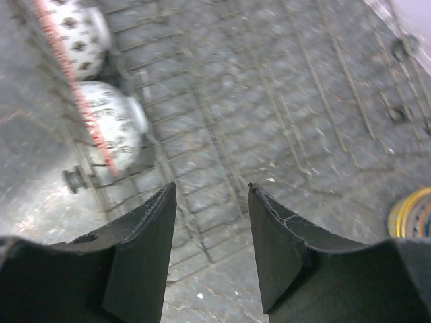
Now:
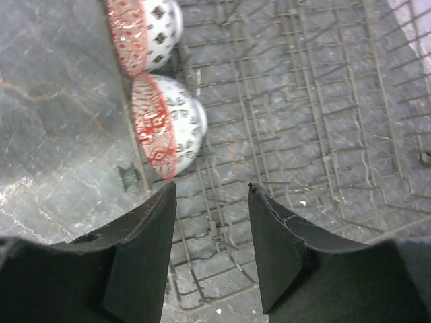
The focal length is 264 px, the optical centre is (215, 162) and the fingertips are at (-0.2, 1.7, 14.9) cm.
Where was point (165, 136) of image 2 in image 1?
[95, 136]
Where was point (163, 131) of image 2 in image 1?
[92, 131]
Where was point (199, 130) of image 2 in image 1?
[131, 125]
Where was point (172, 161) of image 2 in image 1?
[109, 158]
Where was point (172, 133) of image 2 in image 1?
[99, 131]
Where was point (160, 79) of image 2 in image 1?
[84, 84]
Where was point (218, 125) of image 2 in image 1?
[170, 118]
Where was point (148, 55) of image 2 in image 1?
[72, 64]
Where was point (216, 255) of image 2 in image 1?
[188, 242]
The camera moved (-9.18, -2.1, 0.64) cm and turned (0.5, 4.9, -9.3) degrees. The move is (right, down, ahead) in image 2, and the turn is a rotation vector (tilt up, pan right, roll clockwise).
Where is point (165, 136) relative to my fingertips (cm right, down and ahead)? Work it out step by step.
Match in image 1: (95, 136)
Lens distortion: small
With the camera's turn undone = (95, 136) rotated by (-0.5, -4.9, 9.3) degrees = (73, 116)
Parallax in x = 73 - 165 = -92 px
Pixels from centre = 73 - 215 = -142 px
Depth = (focal length · move right - pixels from centre · move ahead) / parallax = (264 · (-9.18) - (-142) · 0.64) / (-92) = (-2423.52 - (-90.88)) / (-92) = -2332.64 / (-92) = 25.4 cm
Right of the camera = (x - centre x) · depth / focal length = (165 - 215) · 25.4 / 264 = -4.8 cm
Down from the camera = (y - centre y) · depth / focal length = (136 - 162) · 25.4 / 264 = -2.5 cm
From the fingertips = (right, down, depth) - fingertips = (-4.8, -2.5, 25.4) - (-0.2, 1.7, 14.9) = (-4.6, -4.2, 10.5) cm
Is that point where the fingertips would close? no
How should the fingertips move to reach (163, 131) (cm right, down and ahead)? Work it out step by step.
Match in image 1: (92, 131)
Lens distortion: small
With the camera's turn undone = (92, 131) rotated by (-0.5, -4.9, 9.3) degrees = (70, 110)
Parallax in x = 70 - 163 = -93 px
Pixels from centre = 70 - 215 = -145 px
Depth = (focal length · move right - pixels from centre · move ahead) / parallax = (264 · (-9.18) - (-145) · 0.64) / (-93) = (-2423.52 - (-92.8)) / (-93) = -2330.72 / (-93) = 25.1 cm
Right of the camera = (x - centre x) · depth / focal length = (163 - 215) · 25.1 / 264 = -4.9 cm
Down from the camera = (y - centre y) · depth / focal length = (131 - 162) · 25.1 / 264 = -2.9 cm
From the fingertips = (right, down, depth) - fingertips = (-4.9, -2.9, 25.1) - (-0.2, 1.7, 14.9) = (-4.7, -4.6, 10.2) cm
Is that point where the fingertips would close? no
